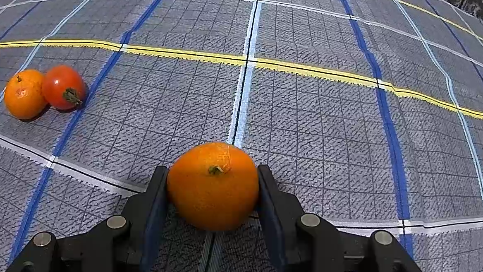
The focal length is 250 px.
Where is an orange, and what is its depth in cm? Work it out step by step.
Location: (213, 180)
Edges: (166, 186), (258, 186)
Apparent span = 258 - 166 = 92 px
Physical span ~ 3.8 cm
Distance = focal length * physical span / apparent span = 250 * 3.8 / 92 = 10.3 cm
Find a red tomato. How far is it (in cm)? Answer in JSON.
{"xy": [63, 87], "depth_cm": 14.3}
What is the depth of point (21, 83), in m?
0.140
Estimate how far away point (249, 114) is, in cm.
15.3
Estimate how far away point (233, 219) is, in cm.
9.5
